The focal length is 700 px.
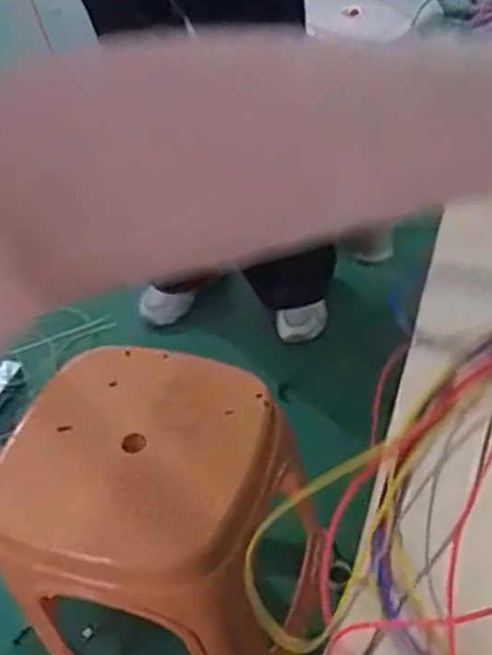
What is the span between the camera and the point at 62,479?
0.78 meters

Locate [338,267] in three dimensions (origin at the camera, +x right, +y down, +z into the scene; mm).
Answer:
(199, -117, 1459)

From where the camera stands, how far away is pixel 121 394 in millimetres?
830

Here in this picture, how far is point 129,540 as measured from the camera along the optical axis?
28.20 inches

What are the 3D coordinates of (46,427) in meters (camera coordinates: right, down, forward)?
(-0.213, 0.115, 0.811)

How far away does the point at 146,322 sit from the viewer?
1.49 meters

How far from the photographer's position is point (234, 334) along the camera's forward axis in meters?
1.48

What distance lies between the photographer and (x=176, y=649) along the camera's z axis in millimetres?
1071

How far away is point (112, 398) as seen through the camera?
0.83m

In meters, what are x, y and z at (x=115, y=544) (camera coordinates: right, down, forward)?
(-0.126, 0.221, 0.715)

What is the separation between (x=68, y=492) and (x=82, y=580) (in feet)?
0.30

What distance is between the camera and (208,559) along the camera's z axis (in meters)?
0.71

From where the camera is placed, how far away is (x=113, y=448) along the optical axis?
0.80 m
